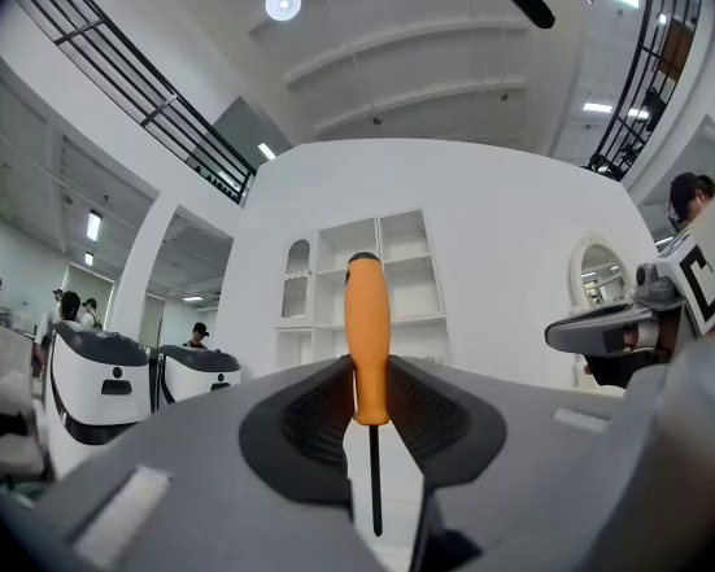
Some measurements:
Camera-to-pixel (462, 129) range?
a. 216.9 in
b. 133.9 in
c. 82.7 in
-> b
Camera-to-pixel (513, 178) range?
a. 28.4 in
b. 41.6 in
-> b
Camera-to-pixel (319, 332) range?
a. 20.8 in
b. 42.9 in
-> b
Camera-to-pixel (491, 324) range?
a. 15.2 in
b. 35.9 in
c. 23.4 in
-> b
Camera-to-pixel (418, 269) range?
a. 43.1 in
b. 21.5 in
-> a
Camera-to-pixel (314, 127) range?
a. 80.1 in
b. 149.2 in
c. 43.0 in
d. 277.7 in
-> b
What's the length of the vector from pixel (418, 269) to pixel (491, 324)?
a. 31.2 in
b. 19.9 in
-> b
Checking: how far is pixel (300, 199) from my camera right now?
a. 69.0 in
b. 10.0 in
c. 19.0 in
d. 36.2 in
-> a
